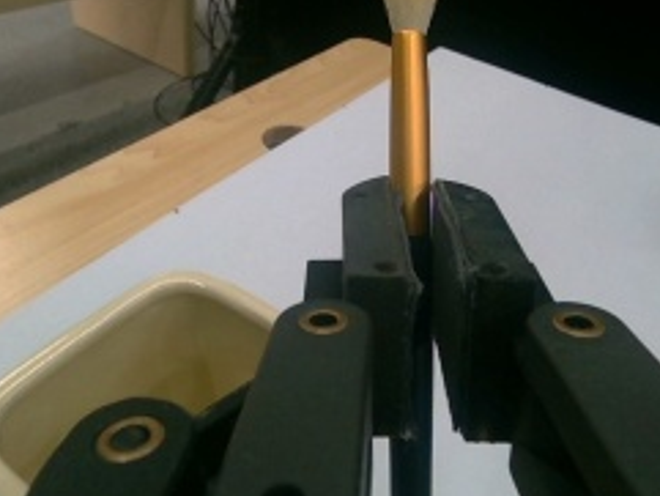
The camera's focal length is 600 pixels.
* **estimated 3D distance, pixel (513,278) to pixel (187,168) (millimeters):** 403
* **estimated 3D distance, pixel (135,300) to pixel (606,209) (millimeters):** 376
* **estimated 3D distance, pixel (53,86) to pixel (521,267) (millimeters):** 2031
